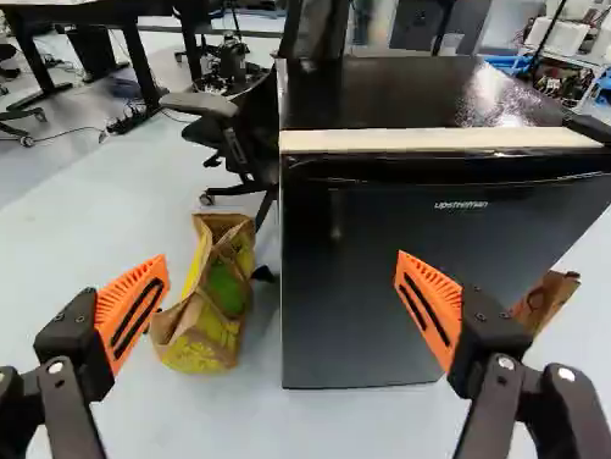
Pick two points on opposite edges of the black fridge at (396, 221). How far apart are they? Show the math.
True size ≈ 44.6 cm
Opposite edges: (282, 223), (595, 219)
Size in the image = √((595 − 282)² + (223 − 219)²) = 313 px
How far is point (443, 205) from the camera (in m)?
0.373
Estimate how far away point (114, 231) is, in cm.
132.1
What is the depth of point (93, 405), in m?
0.808
